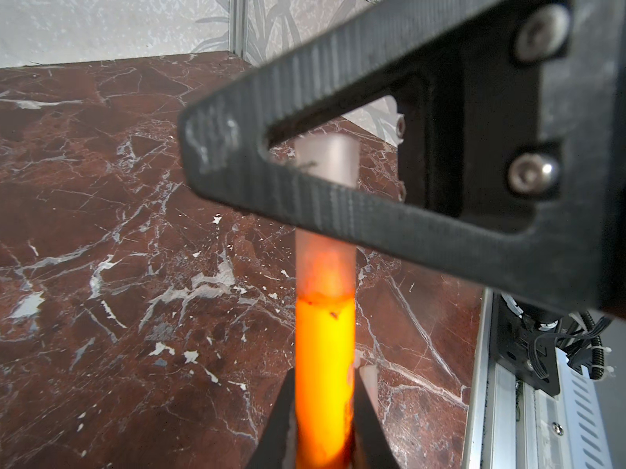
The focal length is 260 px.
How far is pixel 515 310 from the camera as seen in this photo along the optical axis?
0.307 metres

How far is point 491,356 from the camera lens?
0.896 ft

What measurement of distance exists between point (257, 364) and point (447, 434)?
0.168m

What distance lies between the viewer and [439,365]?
255mm

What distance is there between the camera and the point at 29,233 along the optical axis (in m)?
0.246

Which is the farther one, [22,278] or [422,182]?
[22,278]

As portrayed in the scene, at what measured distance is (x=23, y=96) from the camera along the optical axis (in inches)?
14.33

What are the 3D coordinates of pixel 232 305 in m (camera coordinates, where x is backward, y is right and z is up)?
(-0.246, -0.073, -0.061)

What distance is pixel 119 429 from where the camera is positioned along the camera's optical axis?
17.5 centimetres

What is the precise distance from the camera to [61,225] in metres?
0.258

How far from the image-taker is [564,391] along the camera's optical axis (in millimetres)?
263

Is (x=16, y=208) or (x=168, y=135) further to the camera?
(x=168, y=135)

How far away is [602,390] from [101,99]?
2.396 feet

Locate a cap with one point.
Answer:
(327, 260)

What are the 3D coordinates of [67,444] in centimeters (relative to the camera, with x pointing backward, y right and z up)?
(-16.6, -14.7, -11.8)

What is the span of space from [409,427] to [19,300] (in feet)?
1.040

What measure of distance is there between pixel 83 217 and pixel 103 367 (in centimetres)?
14.8

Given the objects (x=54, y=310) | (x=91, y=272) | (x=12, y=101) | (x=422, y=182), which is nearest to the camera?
(x=422, y=182)
